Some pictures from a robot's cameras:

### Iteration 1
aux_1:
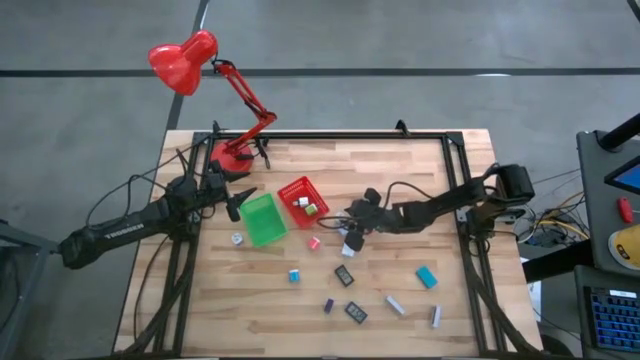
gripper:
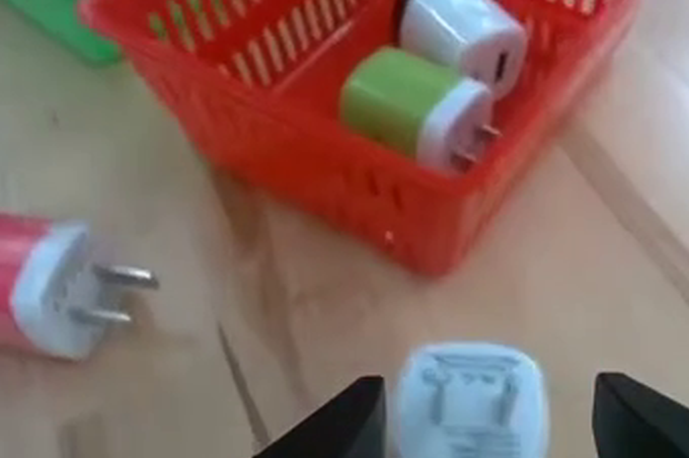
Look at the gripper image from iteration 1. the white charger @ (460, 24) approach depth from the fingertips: 11.6 centimeters.

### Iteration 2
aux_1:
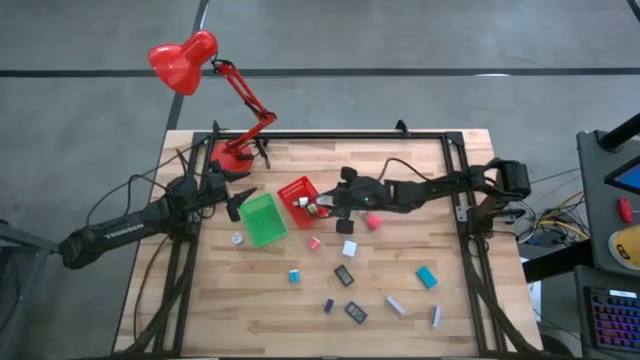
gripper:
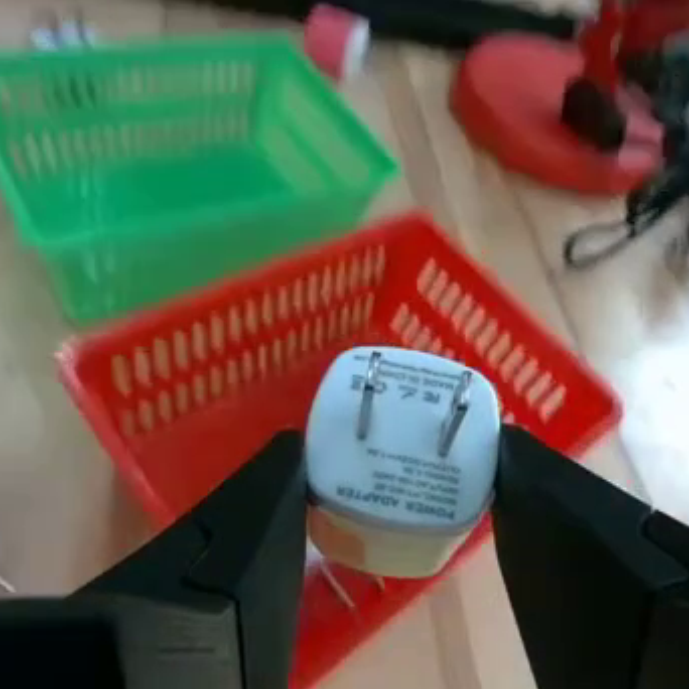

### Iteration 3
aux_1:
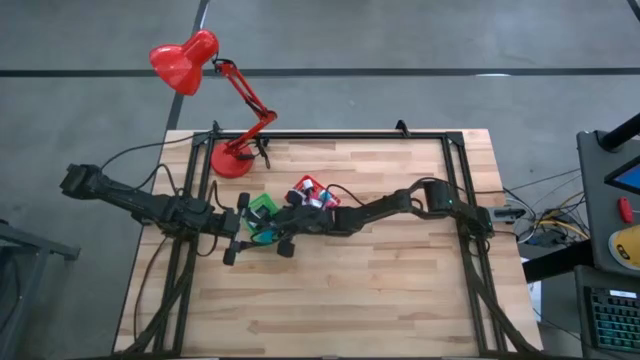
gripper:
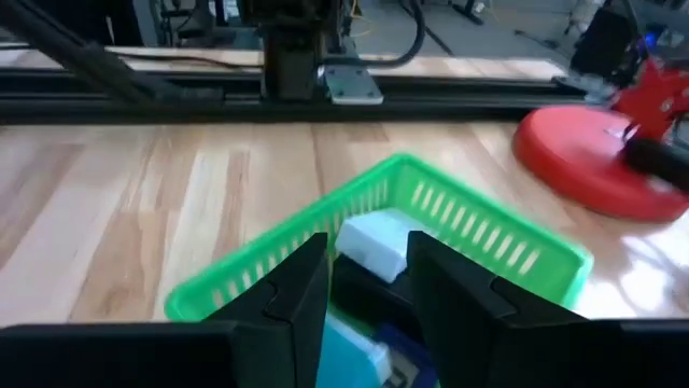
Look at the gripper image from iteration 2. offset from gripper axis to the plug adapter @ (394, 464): 0.4 centimeters left, 0.5 centimeters up.
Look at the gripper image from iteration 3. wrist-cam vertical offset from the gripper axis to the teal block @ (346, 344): 4.8 centimeters down.
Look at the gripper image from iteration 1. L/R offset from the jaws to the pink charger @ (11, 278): 11.1 centimeters left.
